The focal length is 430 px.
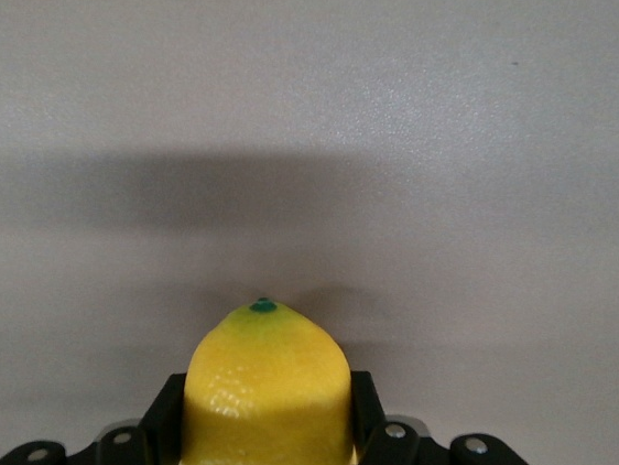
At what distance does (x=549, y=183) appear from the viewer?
0.153 meters

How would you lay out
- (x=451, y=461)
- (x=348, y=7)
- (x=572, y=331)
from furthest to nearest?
(x=572, y=331), (x=348, y=7), (x=451, y=461)

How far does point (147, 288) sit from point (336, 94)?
0.328 ft

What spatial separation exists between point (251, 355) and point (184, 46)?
105 mm

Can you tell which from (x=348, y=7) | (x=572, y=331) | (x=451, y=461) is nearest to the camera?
(x=451, y=461)

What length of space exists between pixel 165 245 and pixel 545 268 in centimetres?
14.1

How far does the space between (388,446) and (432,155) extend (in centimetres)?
9.5

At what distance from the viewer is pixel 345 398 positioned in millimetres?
132

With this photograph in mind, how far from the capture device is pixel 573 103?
0.486ft

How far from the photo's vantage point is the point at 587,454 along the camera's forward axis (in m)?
0.173

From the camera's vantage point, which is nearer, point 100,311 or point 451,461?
point 451,461

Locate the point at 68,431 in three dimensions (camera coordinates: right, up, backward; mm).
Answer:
(-100, -83, -172)

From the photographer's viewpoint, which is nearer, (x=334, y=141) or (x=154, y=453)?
(x=154, y=453)

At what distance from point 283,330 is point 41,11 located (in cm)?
13.6

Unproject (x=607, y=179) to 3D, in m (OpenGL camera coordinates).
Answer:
(0.105, 0.019, -0.153)

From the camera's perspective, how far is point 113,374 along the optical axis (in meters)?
0.167

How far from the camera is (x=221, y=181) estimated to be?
0.503ft

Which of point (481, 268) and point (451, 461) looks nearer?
point (451, 461)

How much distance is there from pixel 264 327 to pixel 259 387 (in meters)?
0.020

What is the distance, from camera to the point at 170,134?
150mm

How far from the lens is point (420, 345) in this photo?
165 mm

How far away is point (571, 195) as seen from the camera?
0.154 metres

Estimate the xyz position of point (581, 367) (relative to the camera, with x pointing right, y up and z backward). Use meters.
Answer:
(0.105, -0.052, -0.166)
